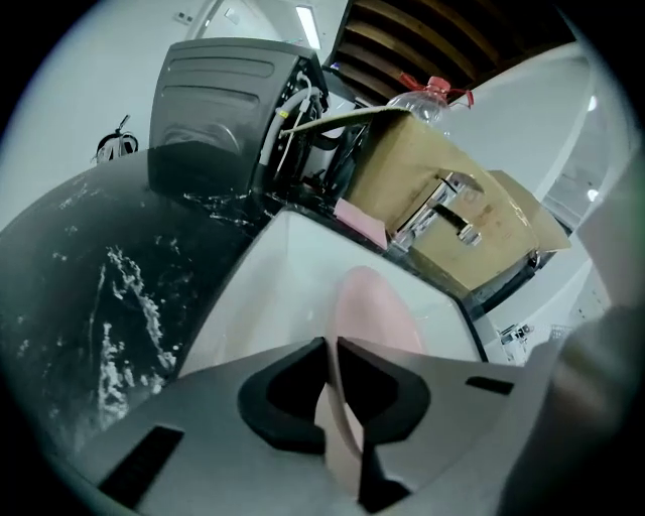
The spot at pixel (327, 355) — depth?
0.100 m

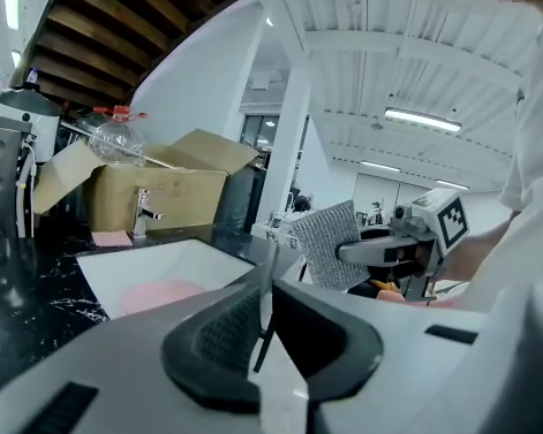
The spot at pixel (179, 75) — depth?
1.239 m

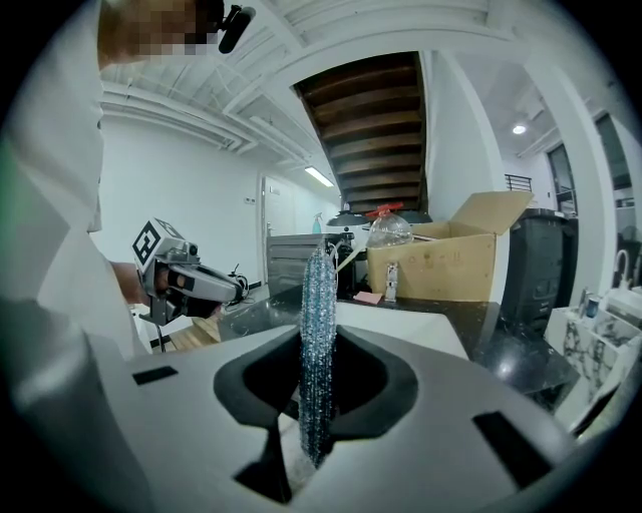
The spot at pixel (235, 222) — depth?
2.122 m

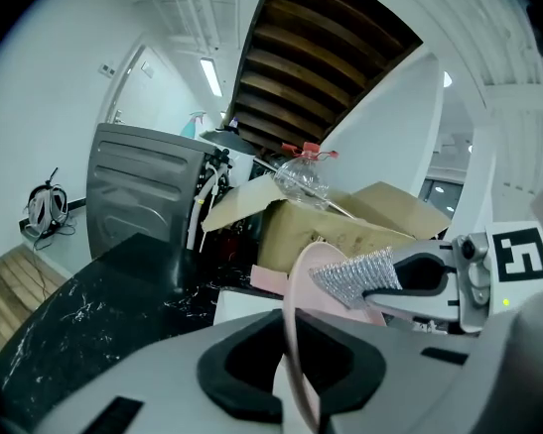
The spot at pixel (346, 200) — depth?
0.932 m

